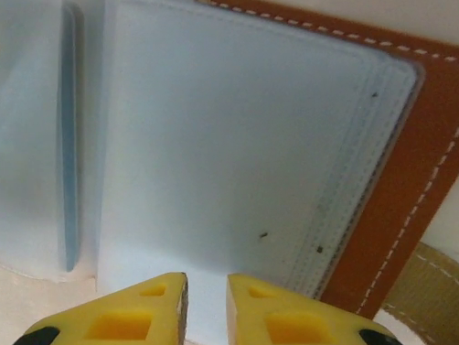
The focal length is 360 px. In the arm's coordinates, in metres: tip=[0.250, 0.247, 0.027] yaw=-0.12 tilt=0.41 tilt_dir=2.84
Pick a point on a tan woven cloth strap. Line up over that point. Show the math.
Tan woven cloth strap: at (432, 298)
Going straight down, the gripper lands at: (215, 277)
Offset right in the picture ≈ 0.051 m
Offset up in the picture ≈ 0.007 m, after correcting for the viewing angle (in raw pixels, the point is below the landing spot)
Picture right, in the arm's axes = (cos(yaw), sin(yaw)) = (cos(-0.12), sin(-0.12)) = (0.993, -0.120)
Picture up, in the arm's axes = (-sin(yaw), cos(yaw)) = (0.120, 0.993)
Move = offset right * picture right + offset up * picture up = 0.051 * (0.993, -0.120) + 0.007 * (0.120, 0.993) = (0.051, 0.001) m
New position = tip + move = (0.250, 0.247) + (0.051, 0.001) = (0.301, 0.248) m
Distance to move = sqrt(0.051^2 + 0.001^2) = 0.051 m
Already lined up (within 0.02 m)? 0.051 >= 0.02, so no
